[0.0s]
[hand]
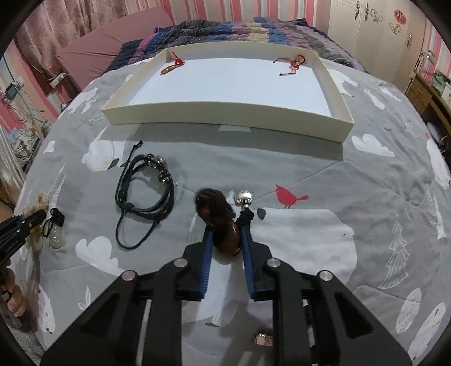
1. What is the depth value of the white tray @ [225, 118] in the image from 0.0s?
About 18.1 centimeters
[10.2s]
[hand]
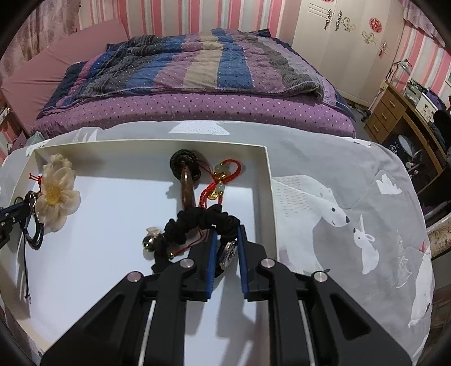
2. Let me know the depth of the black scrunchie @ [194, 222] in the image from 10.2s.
About 11.5 centimeters
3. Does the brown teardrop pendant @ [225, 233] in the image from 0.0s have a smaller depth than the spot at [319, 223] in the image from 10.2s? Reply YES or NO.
YES
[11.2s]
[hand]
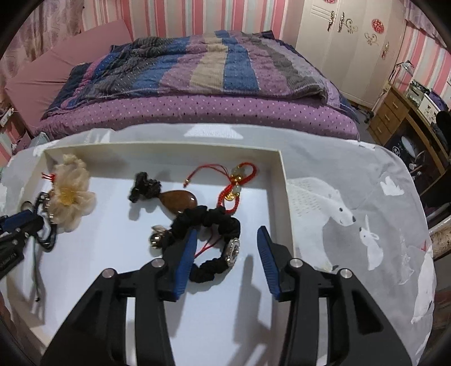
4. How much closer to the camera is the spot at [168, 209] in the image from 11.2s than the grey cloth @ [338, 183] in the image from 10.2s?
2.3 centimeters
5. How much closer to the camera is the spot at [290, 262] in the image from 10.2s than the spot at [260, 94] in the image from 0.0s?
8.7 centimeters
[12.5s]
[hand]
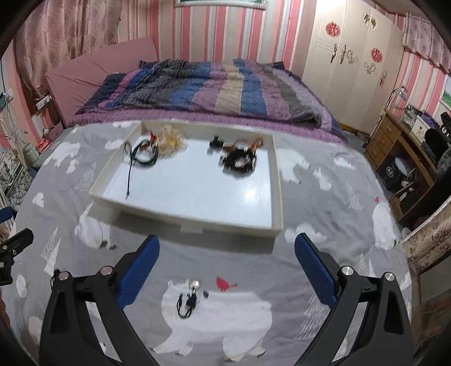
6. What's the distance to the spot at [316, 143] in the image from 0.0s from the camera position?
About 17.1 centimeters
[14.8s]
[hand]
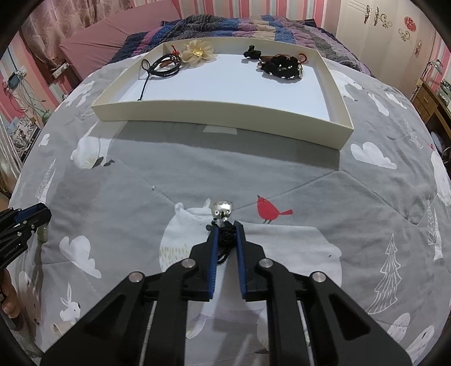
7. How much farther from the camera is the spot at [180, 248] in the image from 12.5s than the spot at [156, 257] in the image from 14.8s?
11.6 centimeters
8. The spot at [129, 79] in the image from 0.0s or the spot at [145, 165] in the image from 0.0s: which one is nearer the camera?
The spot at [145, 165] in the image from 0.0s
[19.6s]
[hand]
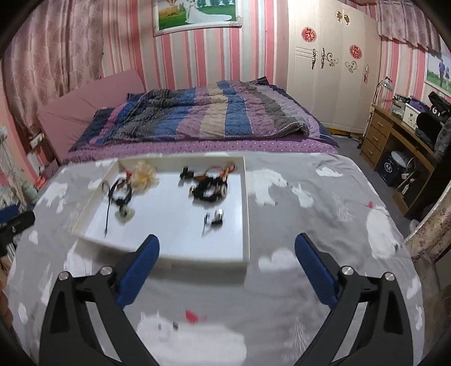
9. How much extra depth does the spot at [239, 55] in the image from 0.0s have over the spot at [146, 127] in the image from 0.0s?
About 7.8 centimeters
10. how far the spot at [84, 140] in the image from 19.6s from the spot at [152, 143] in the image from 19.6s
About 77.7 centimeters
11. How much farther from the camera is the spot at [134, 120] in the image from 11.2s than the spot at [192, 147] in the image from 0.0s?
52.9 centimeters
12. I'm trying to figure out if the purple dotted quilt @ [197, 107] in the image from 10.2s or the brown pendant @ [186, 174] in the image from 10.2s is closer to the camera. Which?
The brown pendant
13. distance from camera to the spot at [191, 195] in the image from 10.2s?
About 13.4 centimeters
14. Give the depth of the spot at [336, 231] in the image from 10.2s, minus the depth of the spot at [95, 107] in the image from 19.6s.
-122.9 centimeters
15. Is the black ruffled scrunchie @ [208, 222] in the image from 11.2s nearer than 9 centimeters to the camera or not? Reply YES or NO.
NO
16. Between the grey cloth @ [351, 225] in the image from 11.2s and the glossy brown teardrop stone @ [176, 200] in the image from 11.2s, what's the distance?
About 18.4 centimeters
